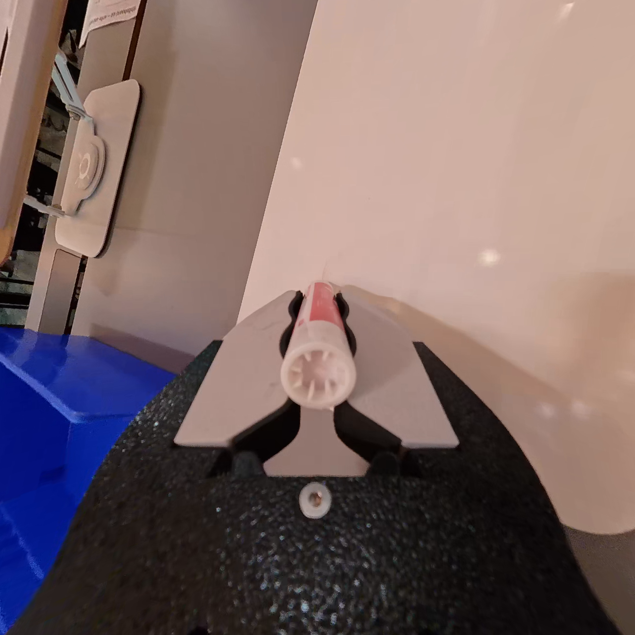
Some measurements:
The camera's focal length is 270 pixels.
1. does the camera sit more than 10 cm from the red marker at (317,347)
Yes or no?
no
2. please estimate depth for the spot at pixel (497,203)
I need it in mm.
133 mm
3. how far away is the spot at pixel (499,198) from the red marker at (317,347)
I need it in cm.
13.3 cm
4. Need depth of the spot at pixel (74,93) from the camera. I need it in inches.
12.7 in
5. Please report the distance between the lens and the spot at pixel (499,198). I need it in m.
0.133 m
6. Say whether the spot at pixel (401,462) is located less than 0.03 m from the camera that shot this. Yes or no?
no
